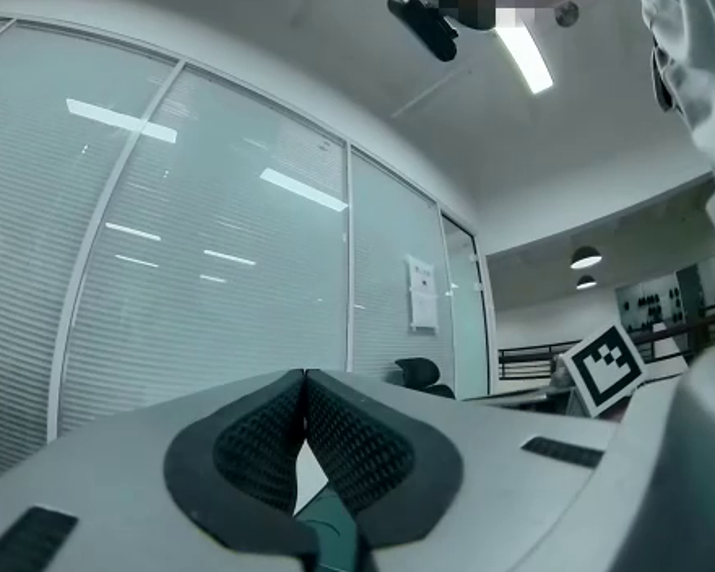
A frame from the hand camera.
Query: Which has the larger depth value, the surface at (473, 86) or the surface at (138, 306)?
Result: The surface at (473, 86).
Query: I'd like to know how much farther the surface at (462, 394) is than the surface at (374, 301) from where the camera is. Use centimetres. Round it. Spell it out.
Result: Sixty-seven centimetres.
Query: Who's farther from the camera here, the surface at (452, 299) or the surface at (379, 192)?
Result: The surface at (452, 299).
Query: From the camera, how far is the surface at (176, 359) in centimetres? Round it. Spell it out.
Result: Sixty-eight centimetres.
